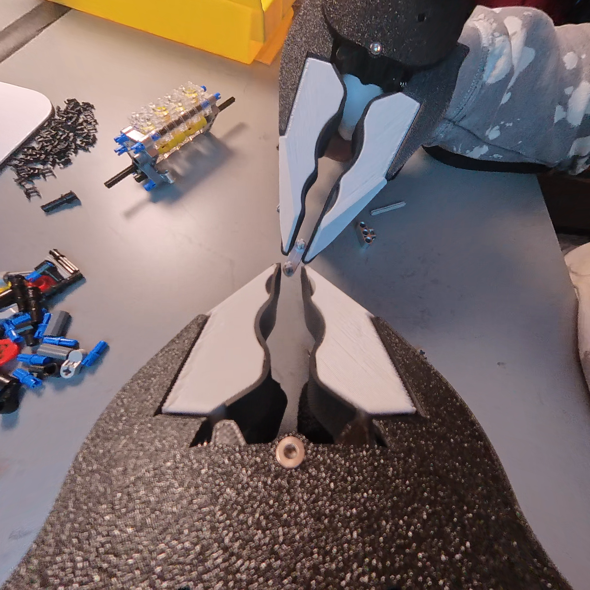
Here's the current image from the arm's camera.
Operator: Which is closer to where the photo was taken from, the grey table at <447, 287> or point <12, 276>?
A: point <12, 276> B: the grey table at <447, 287>
Robot: A
Operator: Looking from the camera, how much further away is point <534, 258> than point <534, 354>?
A: 6.9 cm B: 4.2 cm
Robot: B
Operator: Which one is deeper in the image, the black axle at <119, 176> or point <159, 465>?
A: point <159, 465> B: the black axle at <119, 176>
Robot: B
Operator: what is distance of point <5, 570> to the camera
A: 11.2 cm B: 7.8 cm
Robot: A
Operator: What's the range from the camera to point <345, 404>?
A: 6.6 cm B: 14.8 cm C: 9.9 cm
Robot: A
Operator: Point <60, 558> — depth?
A: 7.5 cm B: 25.1 cm C: 13.7 cm D: 4.1 cm
Robot: D
